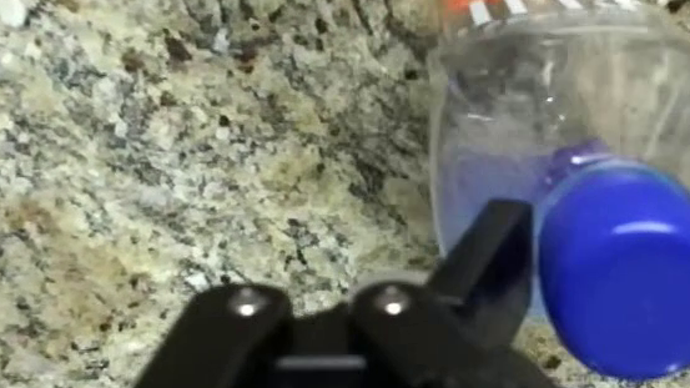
Please identify which of the spot at (286,376) and the spot at (283,161) is nearest the camera. the spot at (286,376)
Let me know the depth of the spot at (139,33). 31.5 cm
I'd like the distance from the camera to the spot at (222,104). 32.1 cm
what depth is the spot at (275,228) at 33.6 cm
Please give distance of the spot at (283,161) from the spot at (222,104). 2.9 cm
What depth does the camera see the spot at (165,169) at? 33.2 cm
How far away does the spot at (41,55) sit from the point where this was shot? 32.1 cm
